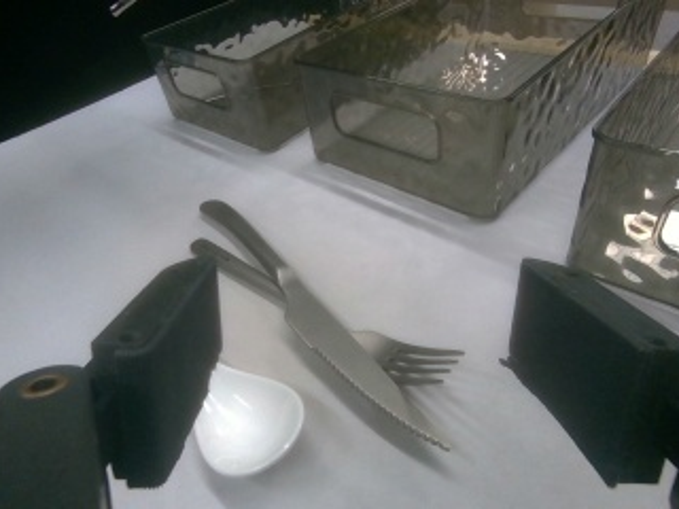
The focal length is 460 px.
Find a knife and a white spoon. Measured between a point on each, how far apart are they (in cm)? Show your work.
Knife: at (325, 336), depth ≈ 22.1 cm
White spoon: at (247, 425), depth ≈ 20.0 cm
Offset in the image plane ≈ 4.9 cm
Depth offset = 22.1 − 20.0 = 2.1 cm
Total distance = √(offset in the image plane² + depth offset²) = √(4.9² + 2.1²) = 5.3 cm
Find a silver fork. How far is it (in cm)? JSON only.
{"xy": [410, 361], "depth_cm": 21.1}
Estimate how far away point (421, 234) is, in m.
0.275
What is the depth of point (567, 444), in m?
0.175
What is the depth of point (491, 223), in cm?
27.3
